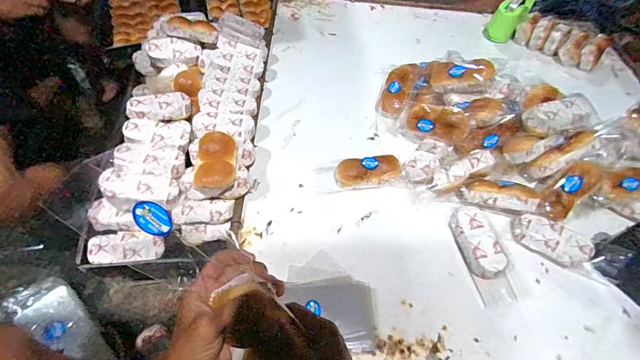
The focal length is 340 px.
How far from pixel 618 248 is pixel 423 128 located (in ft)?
1.493

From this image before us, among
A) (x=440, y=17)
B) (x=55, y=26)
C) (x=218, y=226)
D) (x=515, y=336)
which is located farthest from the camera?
(x=440, y=17)

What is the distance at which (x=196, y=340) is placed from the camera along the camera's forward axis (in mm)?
307

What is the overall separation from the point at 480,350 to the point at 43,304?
0.921 m

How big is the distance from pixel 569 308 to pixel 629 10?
45.51 inches

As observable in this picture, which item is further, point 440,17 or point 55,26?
point 440,17

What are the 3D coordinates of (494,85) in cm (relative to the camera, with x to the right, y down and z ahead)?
(40.5, -21.8, 78.4)

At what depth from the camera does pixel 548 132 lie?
708 millimetres

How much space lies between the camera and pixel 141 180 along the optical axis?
68.7 centimetres

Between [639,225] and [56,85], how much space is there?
4.580ft

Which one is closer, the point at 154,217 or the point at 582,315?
the point at 154,217

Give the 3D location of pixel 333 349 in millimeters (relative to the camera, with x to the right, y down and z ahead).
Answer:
(14, 176, 354)

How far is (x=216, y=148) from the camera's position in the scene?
69.5cm

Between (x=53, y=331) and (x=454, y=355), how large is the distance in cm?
83.0

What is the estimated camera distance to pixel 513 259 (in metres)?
0.699

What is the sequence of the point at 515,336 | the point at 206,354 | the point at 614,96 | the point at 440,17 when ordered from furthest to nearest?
1. the point at 440,17
2. the point at 614,96
3. the point at 515,336
4. the point at 206,354

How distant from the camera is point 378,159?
760 millimetres

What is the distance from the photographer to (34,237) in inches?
32.69

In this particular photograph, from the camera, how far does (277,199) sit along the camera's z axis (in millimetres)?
747

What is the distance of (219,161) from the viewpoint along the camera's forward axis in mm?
685

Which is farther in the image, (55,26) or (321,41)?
(321,41)

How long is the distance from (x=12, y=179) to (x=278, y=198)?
60.6 centimetres

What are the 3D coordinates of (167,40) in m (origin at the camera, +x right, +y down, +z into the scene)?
(-0.403, -0.367, 0.893)
